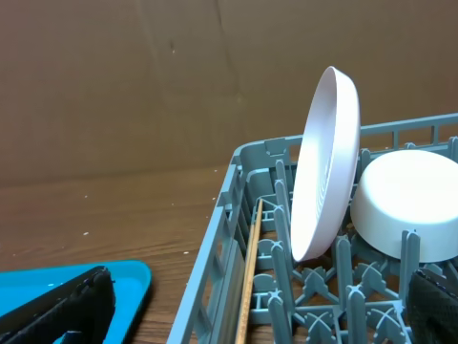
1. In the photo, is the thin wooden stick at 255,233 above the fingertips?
Yes.
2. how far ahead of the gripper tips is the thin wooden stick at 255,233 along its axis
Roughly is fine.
24 centimetres.
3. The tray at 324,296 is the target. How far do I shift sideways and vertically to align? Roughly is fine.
Right by 6 centimetres, then down by 16 centimetres.
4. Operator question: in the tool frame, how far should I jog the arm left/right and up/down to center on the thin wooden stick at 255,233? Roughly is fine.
Left by 1 centimetre, then down by 16 centimetres.
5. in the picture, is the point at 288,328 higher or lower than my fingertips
In the picture, the point at 288,328 appears lower than the fingertips.
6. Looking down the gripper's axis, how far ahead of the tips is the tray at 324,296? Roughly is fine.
14 centimetres.
